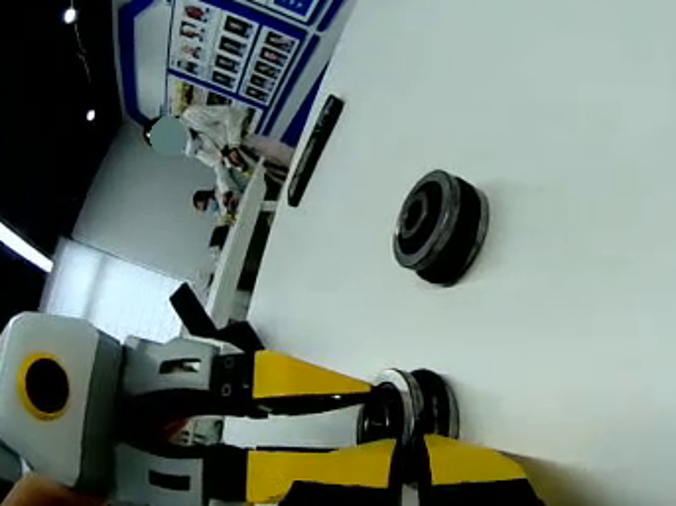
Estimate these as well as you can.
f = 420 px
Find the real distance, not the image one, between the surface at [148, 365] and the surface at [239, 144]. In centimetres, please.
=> 224.9 centimetres
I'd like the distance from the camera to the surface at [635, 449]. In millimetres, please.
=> 67 millimetres
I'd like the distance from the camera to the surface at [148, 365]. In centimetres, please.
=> 18.2 centimetres
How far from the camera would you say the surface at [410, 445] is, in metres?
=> 0.125 metres
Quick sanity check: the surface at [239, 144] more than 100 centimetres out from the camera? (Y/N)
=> Y
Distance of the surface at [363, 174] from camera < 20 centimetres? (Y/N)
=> N
